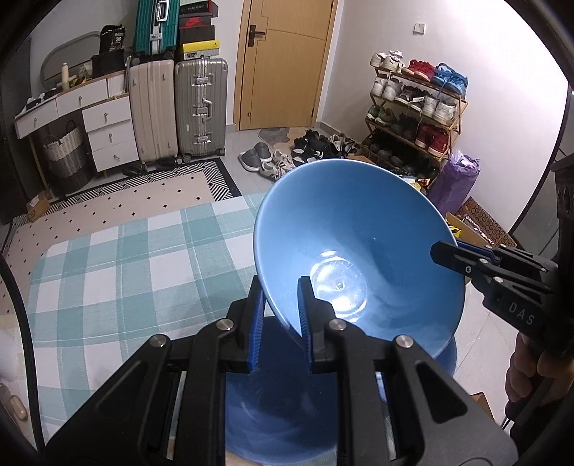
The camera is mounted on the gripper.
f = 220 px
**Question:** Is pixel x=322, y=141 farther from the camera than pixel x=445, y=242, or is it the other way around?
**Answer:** Looks like pixel x=322, y=141.

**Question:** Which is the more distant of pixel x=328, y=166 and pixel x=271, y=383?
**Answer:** Pixel x=271, y=383 sits farther back.

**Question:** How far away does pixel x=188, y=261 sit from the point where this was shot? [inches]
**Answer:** Pixel x=188, y=261 sits about 17.1 in away.

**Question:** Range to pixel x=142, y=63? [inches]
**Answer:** Around 41.3 in.

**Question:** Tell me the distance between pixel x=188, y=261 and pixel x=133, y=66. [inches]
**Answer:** Looks like 64.7 in.

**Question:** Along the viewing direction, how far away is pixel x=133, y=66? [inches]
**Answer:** Close to 40.1 in.

